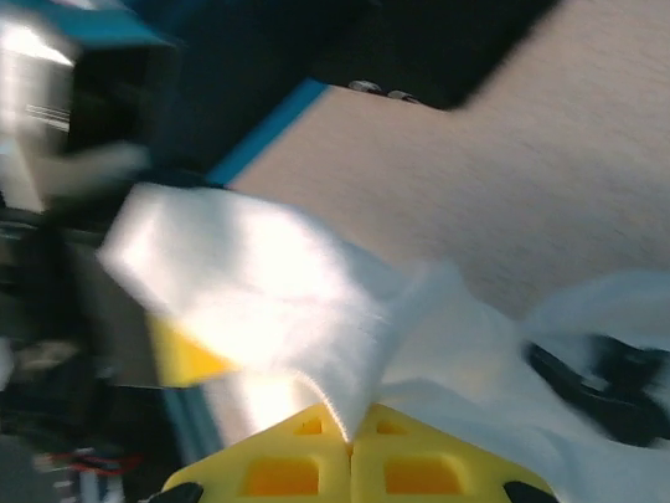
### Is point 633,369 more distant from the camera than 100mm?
Yes.

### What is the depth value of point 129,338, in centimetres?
16.2cm.

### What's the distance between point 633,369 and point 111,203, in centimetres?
26.3cm.

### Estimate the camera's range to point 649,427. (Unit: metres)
0.235m.

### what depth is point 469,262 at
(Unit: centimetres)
39.8cm.

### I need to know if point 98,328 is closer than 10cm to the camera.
No.

